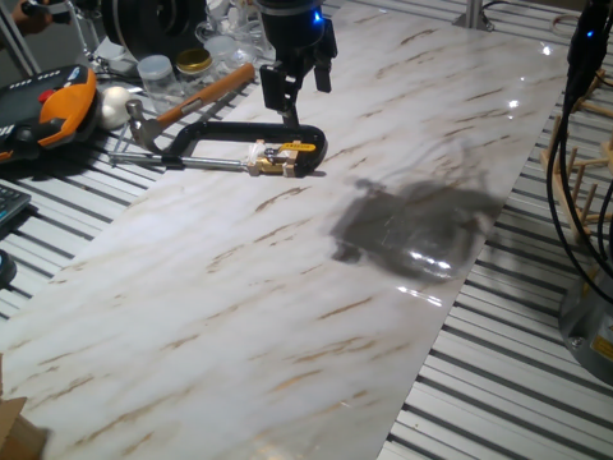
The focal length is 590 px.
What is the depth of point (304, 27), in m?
0.71
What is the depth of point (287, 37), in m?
0.72
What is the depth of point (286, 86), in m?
0.77
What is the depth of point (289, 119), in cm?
79.2
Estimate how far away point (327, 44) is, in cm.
82.0
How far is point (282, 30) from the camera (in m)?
0.71
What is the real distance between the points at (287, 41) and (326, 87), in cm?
14.2
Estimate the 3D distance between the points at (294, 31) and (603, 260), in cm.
46.7
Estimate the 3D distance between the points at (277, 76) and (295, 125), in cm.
9.2
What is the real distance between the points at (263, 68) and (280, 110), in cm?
5.6
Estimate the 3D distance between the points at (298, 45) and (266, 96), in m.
0.08
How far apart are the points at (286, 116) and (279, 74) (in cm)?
7.3
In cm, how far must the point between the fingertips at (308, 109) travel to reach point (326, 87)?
4.5
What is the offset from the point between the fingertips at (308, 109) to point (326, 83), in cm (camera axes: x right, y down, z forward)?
2.5, -3.9, 1.0
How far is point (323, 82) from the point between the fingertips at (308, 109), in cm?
4.7
